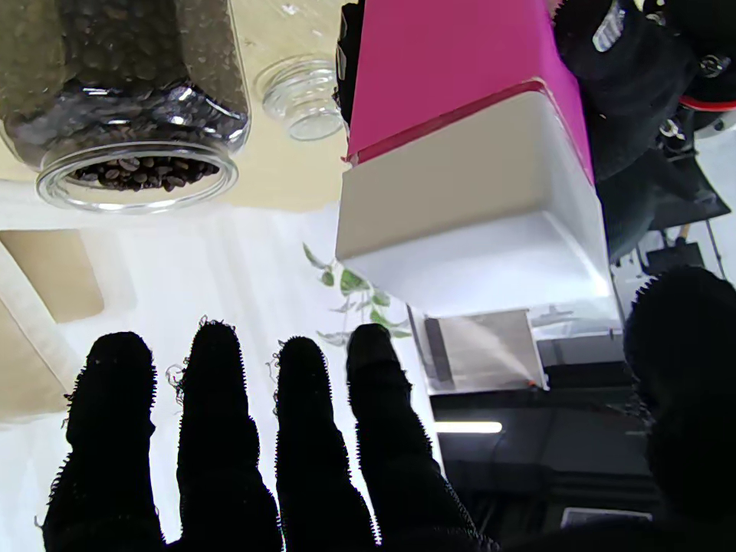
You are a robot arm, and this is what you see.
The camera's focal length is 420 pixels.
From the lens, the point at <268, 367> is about 73 cm away.
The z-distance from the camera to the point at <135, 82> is 16 cm.
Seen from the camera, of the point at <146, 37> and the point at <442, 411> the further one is the point at <442, 411>.
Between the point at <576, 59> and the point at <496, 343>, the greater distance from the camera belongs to the point at <496, 343>.
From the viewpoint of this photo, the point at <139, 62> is 16 cm away.
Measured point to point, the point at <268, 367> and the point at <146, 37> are 63 cm apart.
